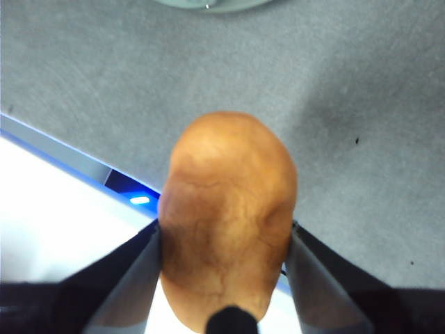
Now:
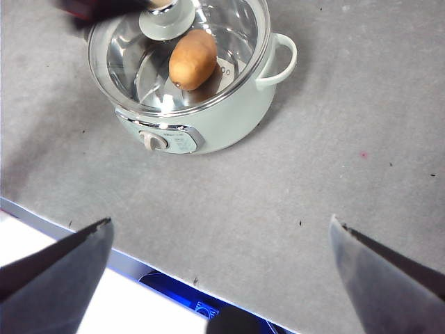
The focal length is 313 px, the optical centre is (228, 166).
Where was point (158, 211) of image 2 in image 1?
[145, 103]
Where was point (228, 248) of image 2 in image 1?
hidden
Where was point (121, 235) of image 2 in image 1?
[90, 134]
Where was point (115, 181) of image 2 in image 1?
[73, 47]
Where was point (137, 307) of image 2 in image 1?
[120, 232]
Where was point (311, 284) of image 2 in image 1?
[358, 222]
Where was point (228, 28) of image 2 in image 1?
out of view
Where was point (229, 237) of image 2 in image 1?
hidden
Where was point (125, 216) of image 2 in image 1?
[94, 106]
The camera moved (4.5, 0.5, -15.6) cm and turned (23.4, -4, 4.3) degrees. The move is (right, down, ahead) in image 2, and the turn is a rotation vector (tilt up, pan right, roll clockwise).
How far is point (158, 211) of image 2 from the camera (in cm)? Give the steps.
In image 1: (145, 103)
Lens distortion: small
With the camera's turn undone = (145, 103) rotated by (-23.4, 4, -4.3) degrees = (168, 238)
Disparity in y = 238 − 211 = 27 px
Pixels from centre = 238 − 166 = 72 px
Depth = (focal length × move down − pixels from centre × move ahead) / disparity = (313 × 0.5 − 72 × (-15.6)) / 27 = (156.5 − (-1123.2)) / 27 = 1279.7 / 27 = 47.4 cm
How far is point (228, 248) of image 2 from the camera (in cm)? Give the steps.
In image 1: hidden, so can't triangulate
Estimated depth ≈ 43.6 cm
